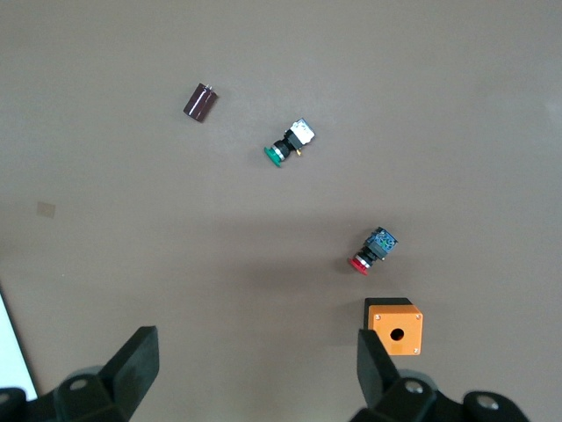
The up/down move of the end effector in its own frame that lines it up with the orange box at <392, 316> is 5.7 inches down.
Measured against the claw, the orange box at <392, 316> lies right.
